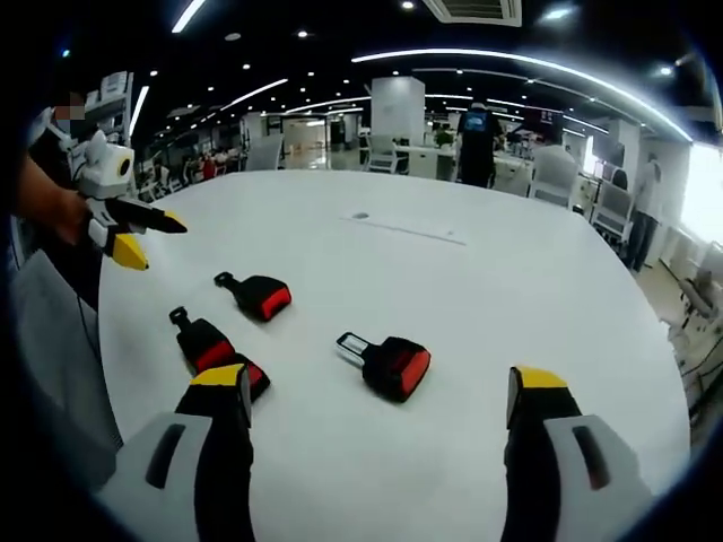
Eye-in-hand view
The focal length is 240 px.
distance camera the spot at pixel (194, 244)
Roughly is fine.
500 mm
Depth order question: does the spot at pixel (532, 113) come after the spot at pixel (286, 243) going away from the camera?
yes
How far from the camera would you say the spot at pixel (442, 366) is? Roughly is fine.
221 mm
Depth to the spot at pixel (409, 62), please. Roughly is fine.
4113 mm
